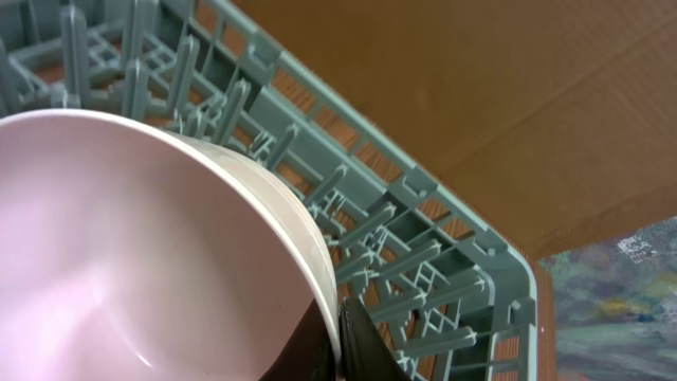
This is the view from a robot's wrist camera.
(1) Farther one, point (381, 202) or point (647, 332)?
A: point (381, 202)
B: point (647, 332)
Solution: B: point (647, 332)
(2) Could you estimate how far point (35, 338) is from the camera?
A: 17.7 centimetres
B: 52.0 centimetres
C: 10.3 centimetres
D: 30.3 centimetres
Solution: C: 10.3 centimetres
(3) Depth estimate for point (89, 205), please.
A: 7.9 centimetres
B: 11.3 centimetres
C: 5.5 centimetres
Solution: B: 11.3 centimetres
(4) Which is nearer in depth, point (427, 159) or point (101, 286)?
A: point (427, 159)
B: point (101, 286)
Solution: B: point (101, 286)
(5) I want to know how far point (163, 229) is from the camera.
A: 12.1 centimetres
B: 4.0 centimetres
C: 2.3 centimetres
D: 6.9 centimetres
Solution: A: 12.1 centimetres
